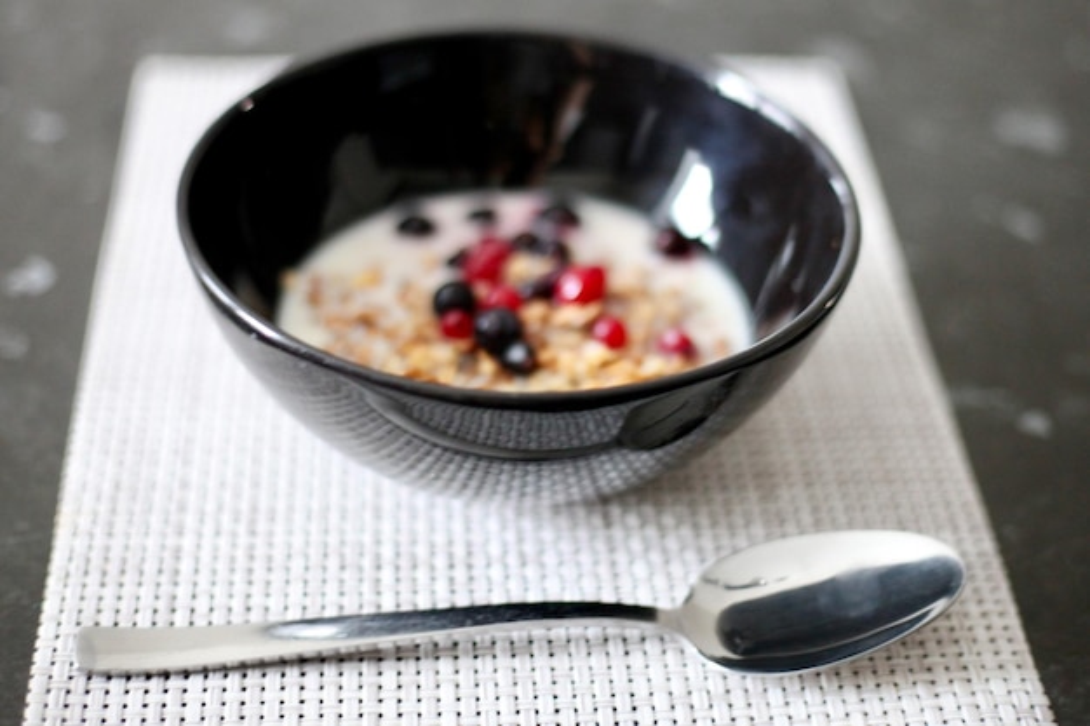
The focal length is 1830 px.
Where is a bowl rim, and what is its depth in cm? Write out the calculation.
Pixel: (537, 399)
Edges: (181, 227), (861, 237)
Apparent size = √((861 - 181)² + (237 - 227)²) = 680 px
Actual size ≈ 14.0 cm
Depth = focal length × actual size / apparent size = 1830 × 14.0 / 680 = 37.7 cm
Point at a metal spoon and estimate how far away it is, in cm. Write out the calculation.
Pixel: (718, 615)
Edges: (77, 657), (962, 580)
Apparent size = √((962 - 77)² + (657 - 580)²) = 888 px
Actual size ≈ 18.6 cm
Depth = focal length × actual size / apparent size = 1830 × 18.6 / 888 = 38.3 cm
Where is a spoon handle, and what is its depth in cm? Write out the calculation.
Pixel: (321, 634)
Edges: (80, 655), (650, 608)
Apparent size = √((650 - 80)² + (655 - 608)²) = 572 px
Actual size ≈ 11.7 cm
Depth = focal length × actual size / apparent size = 1830 × 11.7 / 572 = 37.4 cm
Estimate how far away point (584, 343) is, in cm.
43.9
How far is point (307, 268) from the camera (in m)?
0.46
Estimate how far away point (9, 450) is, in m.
0.43
